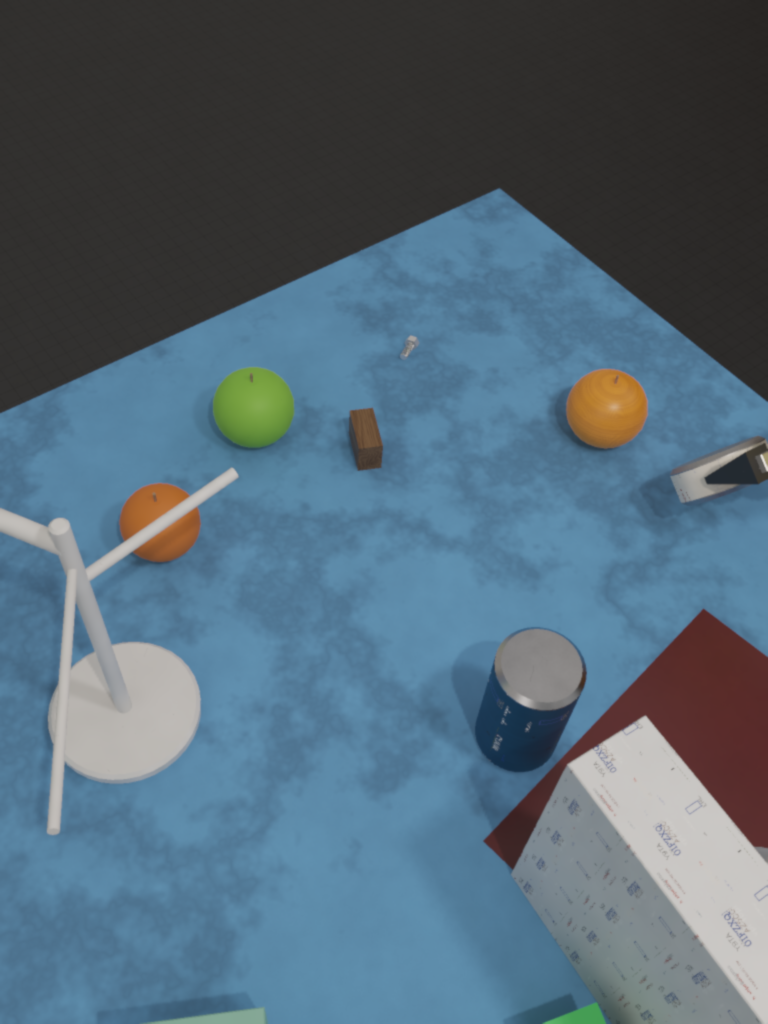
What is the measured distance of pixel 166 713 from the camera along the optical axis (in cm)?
79.7

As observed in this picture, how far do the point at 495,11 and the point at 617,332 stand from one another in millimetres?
2156

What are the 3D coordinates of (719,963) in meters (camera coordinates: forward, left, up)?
(0.518, -0.172, -0.231)

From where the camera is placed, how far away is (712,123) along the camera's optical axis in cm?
259.5

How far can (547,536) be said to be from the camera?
3.063ft

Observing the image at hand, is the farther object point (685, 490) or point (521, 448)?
point (521, 448)

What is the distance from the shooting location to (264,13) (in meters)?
2.80

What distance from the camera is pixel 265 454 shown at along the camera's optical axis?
0.97m

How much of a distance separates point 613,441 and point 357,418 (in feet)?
0.80

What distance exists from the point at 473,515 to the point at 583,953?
1.300 ft

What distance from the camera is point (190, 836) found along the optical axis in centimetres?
75.5

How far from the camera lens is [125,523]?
0.86m

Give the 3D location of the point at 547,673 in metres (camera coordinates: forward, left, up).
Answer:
(0.714, -0.115, -0.114)

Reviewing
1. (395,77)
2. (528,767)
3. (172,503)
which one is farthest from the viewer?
(395,77)

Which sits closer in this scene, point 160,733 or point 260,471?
point 160,733

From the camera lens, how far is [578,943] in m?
0.69

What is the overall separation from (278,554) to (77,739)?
23.5cm

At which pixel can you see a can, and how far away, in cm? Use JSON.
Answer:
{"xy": [529, 698], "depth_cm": 70.2}
